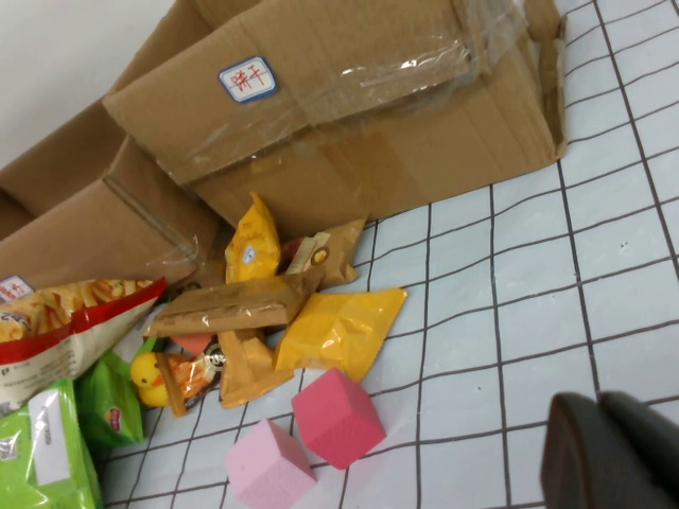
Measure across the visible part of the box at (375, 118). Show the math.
Physical span ≈ 30.8 cm
Endpoints: (116, 118), (562, 118)
Apparent span = 562 - 116 = 446 px
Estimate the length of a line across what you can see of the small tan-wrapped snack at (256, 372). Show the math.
Physical span ≈ 4.7 cm
Endpoints: (255, 330), (257, 396)
Apparent span = sqrt((257 - 255)^2 + (396 - 330)^2) = 66 px
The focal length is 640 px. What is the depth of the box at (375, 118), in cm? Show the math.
Distance from the camera = focal length * physical span / apparent span = 640 * 30.8 / 446 = 44.2 cm
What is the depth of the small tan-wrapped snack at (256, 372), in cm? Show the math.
Distance from the camera = focal length * physical span / apparent span = 640 * 4.7 / 66 = 45.6 cm
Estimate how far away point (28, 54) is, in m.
0.626
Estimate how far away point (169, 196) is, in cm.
50.6
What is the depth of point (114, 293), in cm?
49.9
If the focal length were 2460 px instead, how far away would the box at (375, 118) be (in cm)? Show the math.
Distance from the camera = focal length * physical span / apparent span = 2460 * 30.8 / 446 = 169.9 cm
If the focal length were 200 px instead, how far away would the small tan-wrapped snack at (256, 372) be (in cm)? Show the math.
Distance from the camera = focal length * physical span / apparent span = 200 * 4.7 / 66 = 14.2 cm
